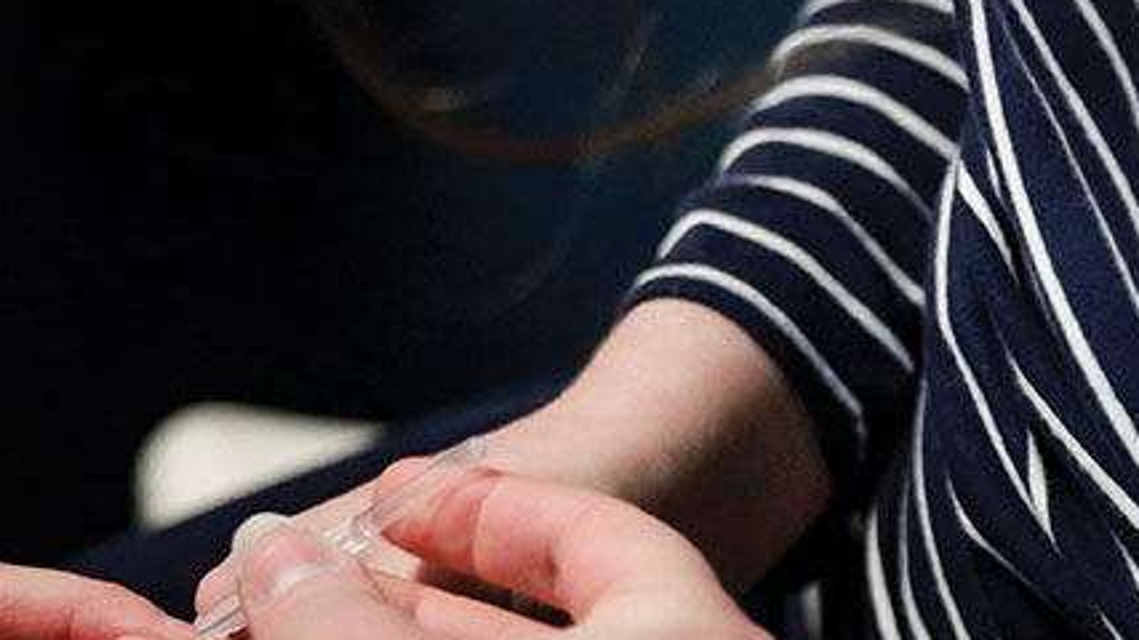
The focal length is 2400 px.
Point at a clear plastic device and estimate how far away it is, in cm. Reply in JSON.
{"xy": [361, 526], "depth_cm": 42.6}
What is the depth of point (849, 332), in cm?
46.3
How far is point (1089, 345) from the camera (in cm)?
38.8
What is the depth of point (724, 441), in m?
0.459
